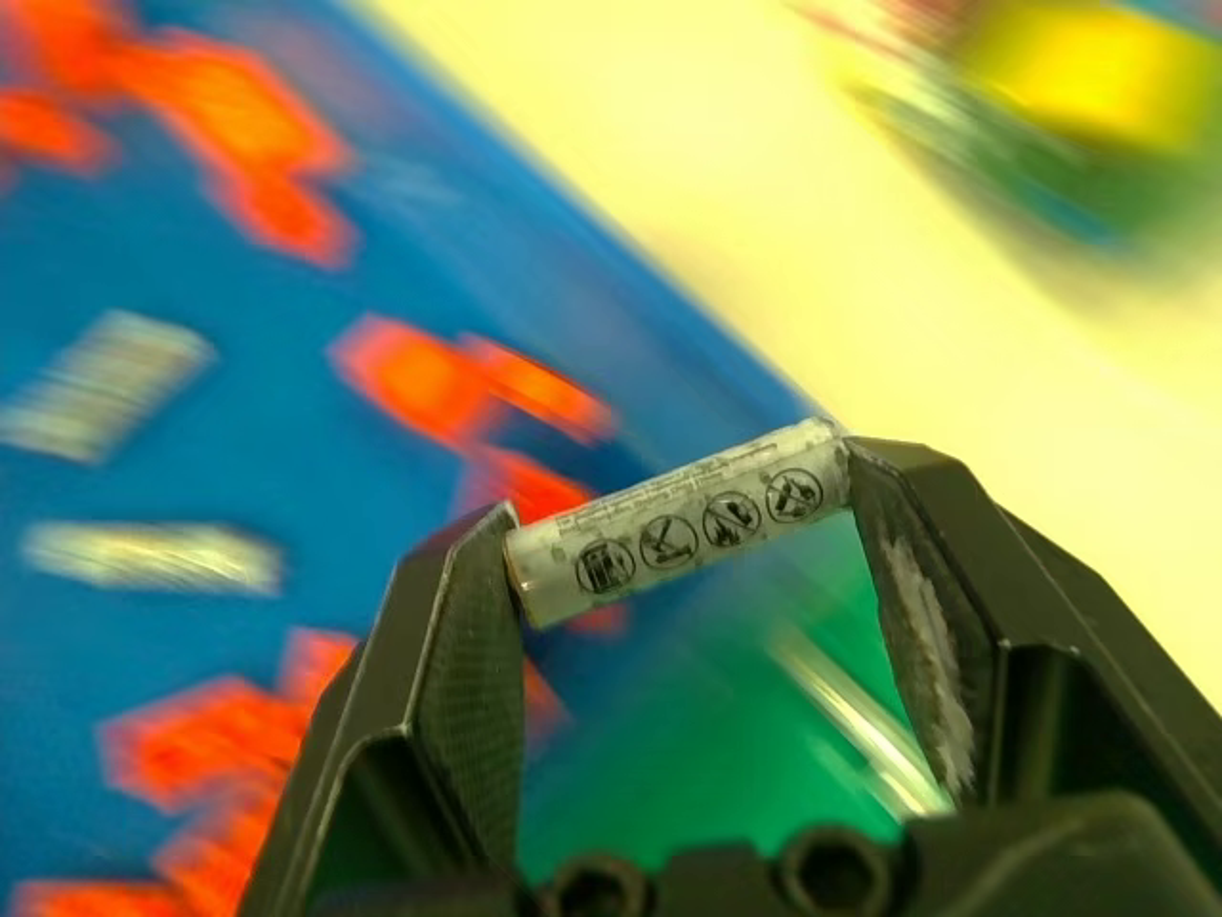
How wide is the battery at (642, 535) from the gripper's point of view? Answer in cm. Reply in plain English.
The battery at (642, 535) has a width of 1.3 cm.
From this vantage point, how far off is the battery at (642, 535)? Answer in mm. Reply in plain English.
The battery at (642, 535) is at a depth of 100 mm.
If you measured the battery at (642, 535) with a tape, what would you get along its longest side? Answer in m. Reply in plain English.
A ruler laid along the battery at (642, 535) would read about 0.048 m.
